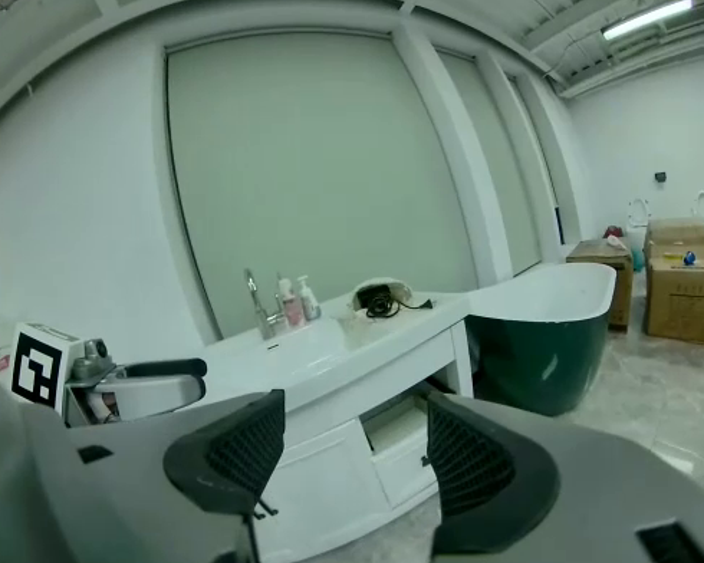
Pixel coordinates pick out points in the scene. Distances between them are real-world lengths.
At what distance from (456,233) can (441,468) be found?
1.448m

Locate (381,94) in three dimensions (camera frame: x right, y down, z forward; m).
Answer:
(0.194, -1.213, 1.148)

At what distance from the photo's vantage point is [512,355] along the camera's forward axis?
69.9 centimetres

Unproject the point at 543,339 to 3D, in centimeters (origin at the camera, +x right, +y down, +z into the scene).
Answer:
(65.0, 19.5, 58.4)

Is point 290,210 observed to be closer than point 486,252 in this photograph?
Yes

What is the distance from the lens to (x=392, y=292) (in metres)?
0.691

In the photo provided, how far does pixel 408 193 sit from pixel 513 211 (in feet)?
3.481

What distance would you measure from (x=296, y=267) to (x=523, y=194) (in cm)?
202.8

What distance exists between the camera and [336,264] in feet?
3.509

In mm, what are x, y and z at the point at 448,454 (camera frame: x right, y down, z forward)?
(47, 82, 82)

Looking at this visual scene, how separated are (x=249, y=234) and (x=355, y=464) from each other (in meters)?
0.958

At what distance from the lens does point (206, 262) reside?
0.870 meters

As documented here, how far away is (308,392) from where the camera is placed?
37.3cm

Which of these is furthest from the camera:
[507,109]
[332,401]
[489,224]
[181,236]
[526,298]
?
[507,109]

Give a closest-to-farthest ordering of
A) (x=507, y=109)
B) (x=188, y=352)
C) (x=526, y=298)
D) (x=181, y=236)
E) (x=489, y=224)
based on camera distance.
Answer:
(x=188, y=352) < (x=181, y=236) < (x=526, y=298) < (x=489, y=224) < (x=507, y=109)

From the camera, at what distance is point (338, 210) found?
3.504ft

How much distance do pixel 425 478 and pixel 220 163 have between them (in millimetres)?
1506

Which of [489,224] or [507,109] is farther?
[507,109]

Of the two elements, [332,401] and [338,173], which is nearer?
[332,401]

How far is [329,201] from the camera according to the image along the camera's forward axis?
1.053 meters

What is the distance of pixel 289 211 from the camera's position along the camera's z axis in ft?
3.251

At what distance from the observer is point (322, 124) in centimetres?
103.2

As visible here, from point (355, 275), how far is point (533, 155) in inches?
76.39
